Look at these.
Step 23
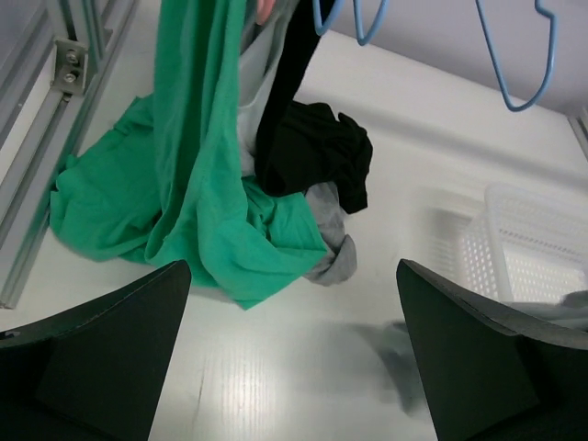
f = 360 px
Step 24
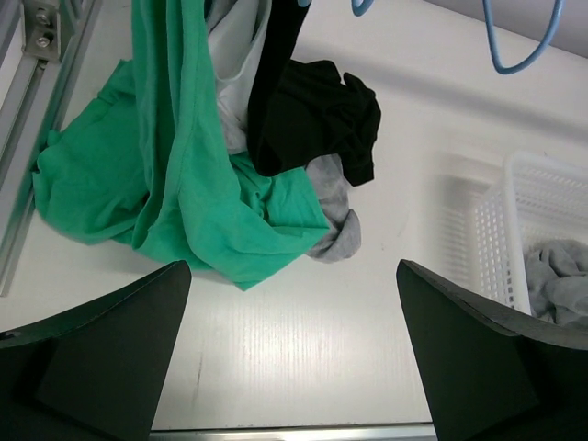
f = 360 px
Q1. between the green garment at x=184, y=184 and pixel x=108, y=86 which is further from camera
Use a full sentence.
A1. Measured from the camera, the farther of the green garment at x=184, y=184 and pixel x=108, y=86 is pixel x=108, y=86.

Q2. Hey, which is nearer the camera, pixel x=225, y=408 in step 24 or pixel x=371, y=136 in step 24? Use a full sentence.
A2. Of pixel x=225, y=408 in step 24 and pixel x=371, y=136 in step 24, the camera is closer to pixel x=225, y=408 in step 24.

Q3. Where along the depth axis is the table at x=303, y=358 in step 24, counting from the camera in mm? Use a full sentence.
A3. Along the camera's viewing axis, the table at x=303, y=358 in step 24 is 391mm out.

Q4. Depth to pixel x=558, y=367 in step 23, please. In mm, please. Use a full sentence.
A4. Along the camera's viewing axis, pixel x=558, y=367 in step 23 is 59mm out.

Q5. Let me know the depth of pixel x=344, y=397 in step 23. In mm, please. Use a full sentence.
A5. The estimated depth of pixel x=344, y=397 in step 23 from the camera is 403mm.

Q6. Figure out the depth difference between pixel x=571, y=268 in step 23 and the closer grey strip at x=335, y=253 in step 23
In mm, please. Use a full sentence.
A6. Relative to the camera, pixel x=571, y=268 in step 23 is deeper than the grey strip at x=335, y=253 in step 23 by 170mm.

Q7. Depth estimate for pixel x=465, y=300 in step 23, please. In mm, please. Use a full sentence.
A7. The estimated depth of pixel x=465, y=300 in step 23 from the camera is 98mm.

